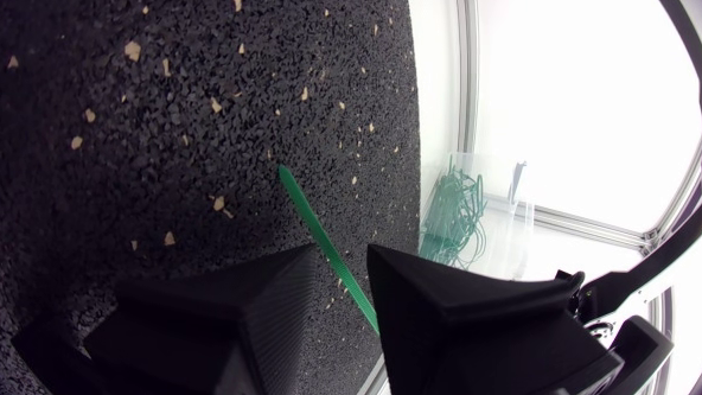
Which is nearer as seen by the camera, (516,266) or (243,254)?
(243,254)

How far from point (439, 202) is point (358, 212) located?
0.28 m

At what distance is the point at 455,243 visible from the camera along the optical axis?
14.37 inches

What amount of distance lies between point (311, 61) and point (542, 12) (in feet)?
1.84

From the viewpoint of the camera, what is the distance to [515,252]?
1.019 ft

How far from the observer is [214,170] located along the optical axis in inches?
3.14

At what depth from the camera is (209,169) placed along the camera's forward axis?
78 mm

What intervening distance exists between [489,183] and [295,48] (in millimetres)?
429

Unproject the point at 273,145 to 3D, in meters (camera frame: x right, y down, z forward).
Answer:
(-0.030, -0.020, 0.101)

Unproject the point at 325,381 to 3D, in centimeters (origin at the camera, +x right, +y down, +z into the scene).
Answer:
(-2.4, 18.2, 22.0)

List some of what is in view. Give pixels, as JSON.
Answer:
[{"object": "cable tie", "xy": [316, 227]}]

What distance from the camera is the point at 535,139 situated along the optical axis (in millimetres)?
547

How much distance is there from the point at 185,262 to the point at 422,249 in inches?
15.57

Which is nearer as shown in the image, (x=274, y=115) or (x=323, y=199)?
(x=274, y=115)

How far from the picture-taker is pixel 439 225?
0.39m

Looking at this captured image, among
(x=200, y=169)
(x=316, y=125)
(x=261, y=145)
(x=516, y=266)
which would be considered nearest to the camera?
(x=200, y=169)

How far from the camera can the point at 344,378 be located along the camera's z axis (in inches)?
10.69

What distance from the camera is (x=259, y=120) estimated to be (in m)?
0.09
